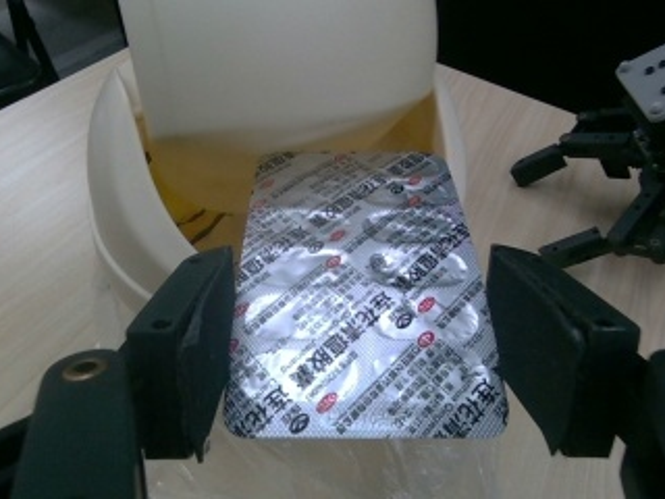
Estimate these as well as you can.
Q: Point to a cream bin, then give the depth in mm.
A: (x=283, y=84), 114mm
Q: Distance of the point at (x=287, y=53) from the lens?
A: Relative to the camera, the point at (x=287, y=53) sits at a depth of 111mm.
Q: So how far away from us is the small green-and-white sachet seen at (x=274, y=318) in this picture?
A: I can't tell, because I don't see any small green-and-white sachet.
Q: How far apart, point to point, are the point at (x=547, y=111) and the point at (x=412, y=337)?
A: The vector from the point at (x=547, y=111) to the point at (x=412, y=337) has a length of 459mm.
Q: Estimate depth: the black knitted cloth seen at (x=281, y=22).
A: I don't see a black knitted cloth.
